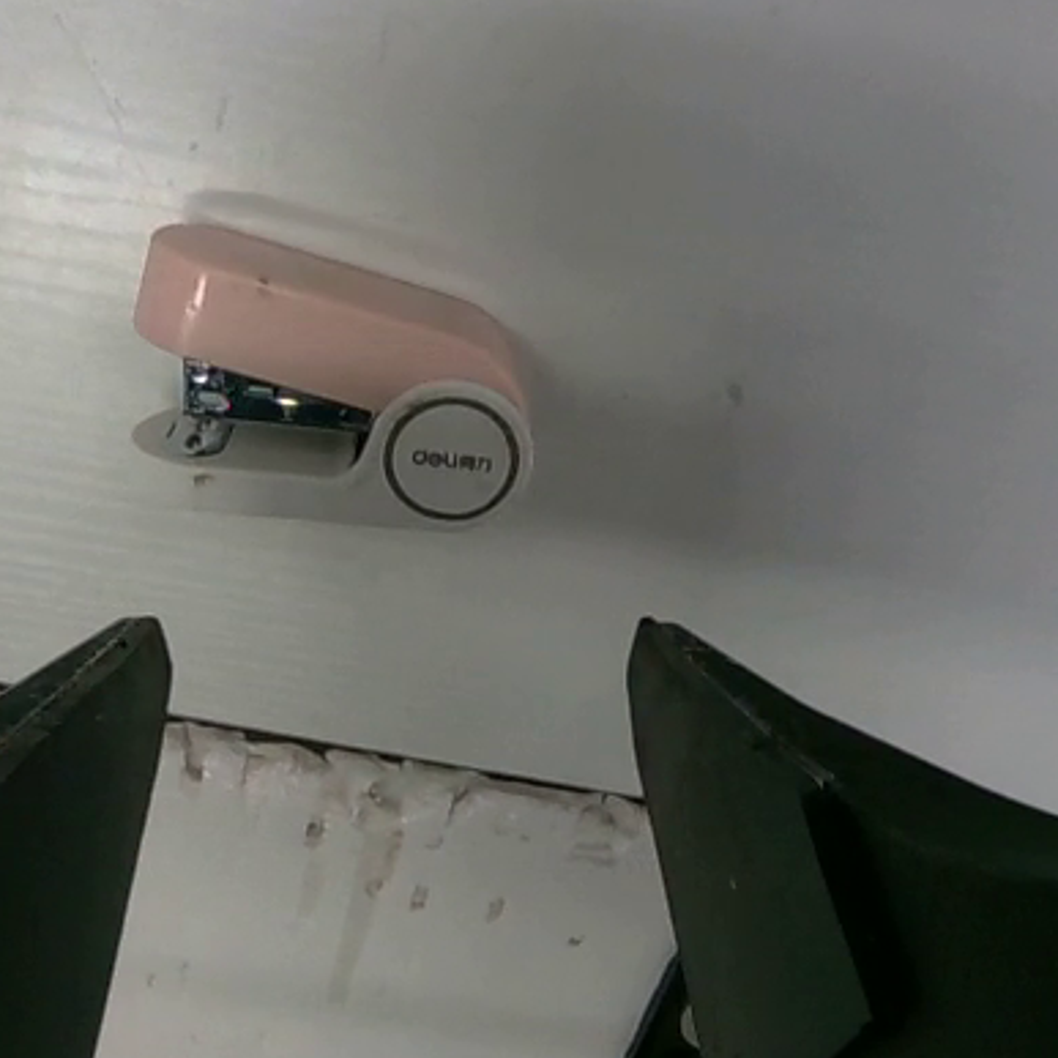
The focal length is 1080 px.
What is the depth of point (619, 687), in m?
0.215
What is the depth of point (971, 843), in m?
0.071
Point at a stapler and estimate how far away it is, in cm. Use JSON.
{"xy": [351, 395], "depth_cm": 16.4}
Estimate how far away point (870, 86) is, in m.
0.163
